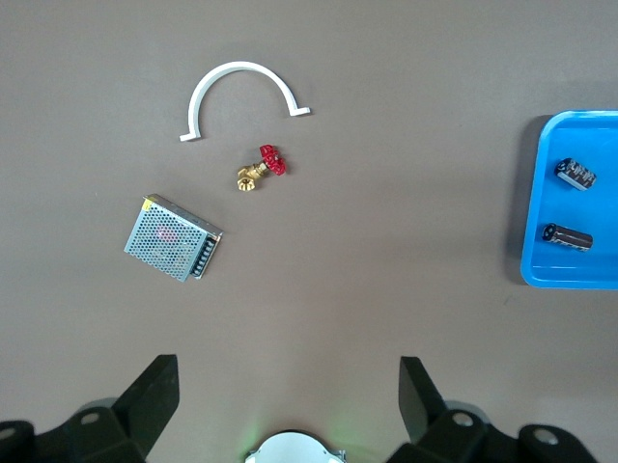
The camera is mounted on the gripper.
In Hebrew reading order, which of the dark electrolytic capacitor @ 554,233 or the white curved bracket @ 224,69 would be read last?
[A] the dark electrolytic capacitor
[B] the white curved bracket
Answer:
[B] the white curved bracket
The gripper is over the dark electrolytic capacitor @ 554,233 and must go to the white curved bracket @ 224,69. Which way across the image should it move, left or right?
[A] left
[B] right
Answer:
[A] left
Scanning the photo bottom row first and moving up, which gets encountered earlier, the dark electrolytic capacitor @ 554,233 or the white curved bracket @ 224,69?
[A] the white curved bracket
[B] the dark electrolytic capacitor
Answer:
[B] the dark electrolytic capacitor
